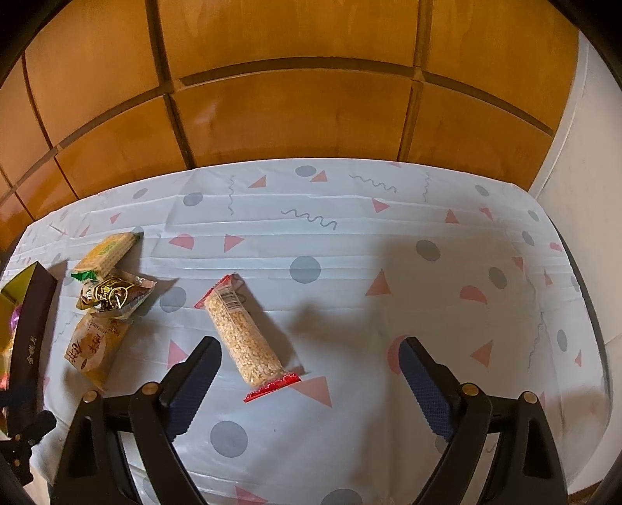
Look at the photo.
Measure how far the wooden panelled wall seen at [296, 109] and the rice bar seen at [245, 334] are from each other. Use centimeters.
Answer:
32.4
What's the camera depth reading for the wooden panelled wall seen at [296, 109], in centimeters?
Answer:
30.4
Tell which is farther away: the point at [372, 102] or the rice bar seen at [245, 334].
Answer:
point at [372, 102]
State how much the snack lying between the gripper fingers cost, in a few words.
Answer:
Can't tell from the photo.
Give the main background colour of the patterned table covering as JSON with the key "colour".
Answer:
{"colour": "white"}
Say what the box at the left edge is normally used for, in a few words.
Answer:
Holding or storing items.
